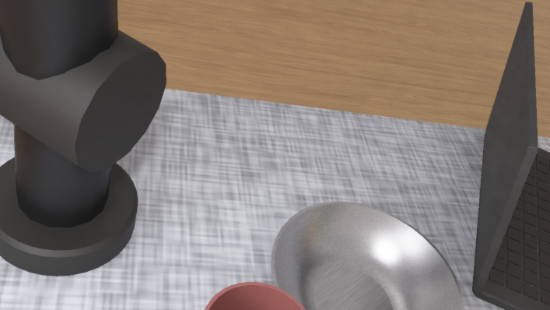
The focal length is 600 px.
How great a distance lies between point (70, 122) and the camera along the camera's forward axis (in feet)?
1.293

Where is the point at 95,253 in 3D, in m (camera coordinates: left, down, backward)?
(0.153, 0.084, -0.507)

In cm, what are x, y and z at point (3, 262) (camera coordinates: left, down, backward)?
(23.2, 9.1, -50.9)

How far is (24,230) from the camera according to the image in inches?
19.54

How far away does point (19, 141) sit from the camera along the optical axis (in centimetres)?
45.6

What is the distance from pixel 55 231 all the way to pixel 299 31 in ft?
6.166

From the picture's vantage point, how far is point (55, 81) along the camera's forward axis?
394mm

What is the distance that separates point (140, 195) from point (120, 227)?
0.266ft

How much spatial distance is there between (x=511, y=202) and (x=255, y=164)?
276mm

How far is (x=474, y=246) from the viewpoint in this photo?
0.675 m

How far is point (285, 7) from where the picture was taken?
94.21 inches

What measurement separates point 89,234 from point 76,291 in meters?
0.050

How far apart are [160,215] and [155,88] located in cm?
17.3

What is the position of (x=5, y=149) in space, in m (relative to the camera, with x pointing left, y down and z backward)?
(0.270, -0.005, -0.599)

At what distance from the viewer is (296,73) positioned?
2.073m

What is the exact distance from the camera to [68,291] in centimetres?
50.5

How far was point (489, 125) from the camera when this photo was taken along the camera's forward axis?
809 millimetres
